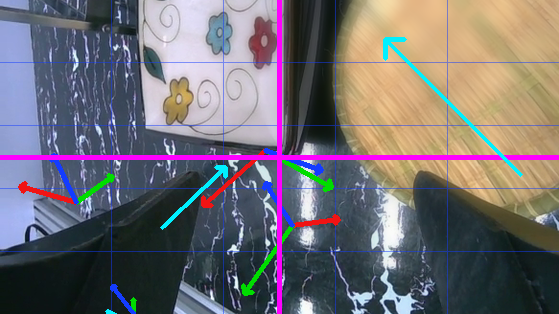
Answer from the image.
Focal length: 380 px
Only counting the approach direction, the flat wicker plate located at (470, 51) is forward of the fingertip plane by 10.1 centimeters.
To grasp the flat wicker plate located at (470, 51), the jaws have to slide right.
